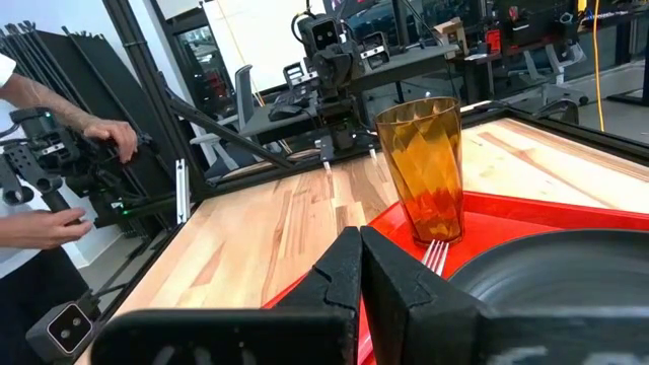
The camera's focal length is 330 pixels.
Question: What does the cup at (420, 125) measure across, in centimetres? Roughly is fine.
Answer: 7 cm

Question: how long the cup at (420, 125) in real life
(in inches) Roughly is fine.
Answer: 7 in

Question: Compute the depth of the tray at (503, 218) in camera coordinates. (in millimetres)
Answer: 398 mm

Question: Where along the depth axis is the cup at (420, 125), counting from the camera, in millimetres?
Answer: 312 mm

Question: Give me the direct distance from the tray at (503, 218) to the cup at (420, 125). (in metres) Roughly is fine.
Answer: 0.18 m

